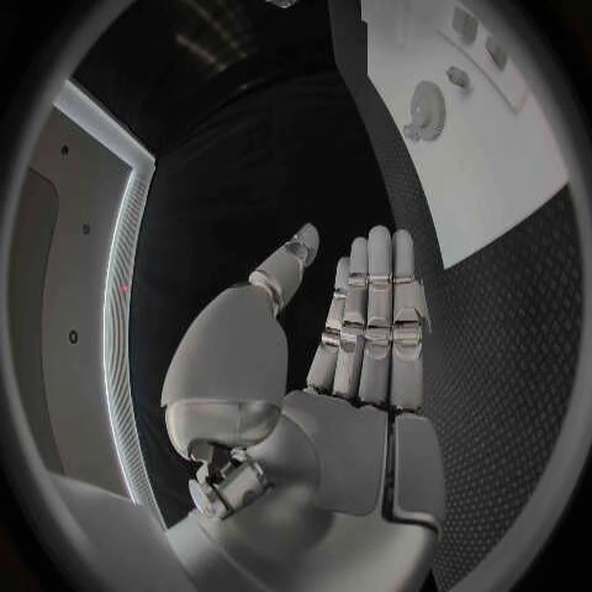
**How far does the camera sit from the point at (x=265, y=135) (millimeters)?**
871

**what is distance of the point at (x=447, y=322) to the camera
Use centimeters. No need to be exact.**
19

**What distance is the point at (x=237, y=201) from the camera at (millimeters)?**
828

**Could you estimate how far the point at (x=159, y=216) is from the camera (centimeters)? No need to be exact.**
110

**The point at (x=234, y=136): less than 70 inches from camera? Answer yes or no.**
Yes.

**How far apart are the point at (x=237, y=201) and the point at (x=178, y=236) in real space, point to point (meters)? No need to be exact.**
0.51

